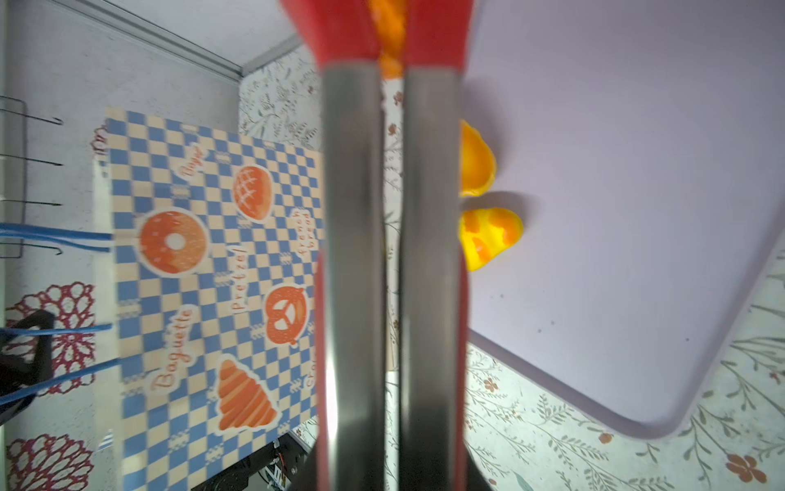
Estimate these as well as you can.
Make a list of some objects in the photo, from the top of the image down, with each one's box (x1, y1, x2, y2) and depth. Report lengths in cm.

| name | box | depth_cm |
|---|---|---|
| light purple tray | [463, 0, 785, 439] | 22.8 |
| yellow orange toy | [460, 120, 496, 197] | 27.4 |
| yellow orange toy | [459, 208, 524, 272] | 27.1 |
| red crochet doily | [2, 282, 96, 394] | 55.2 |

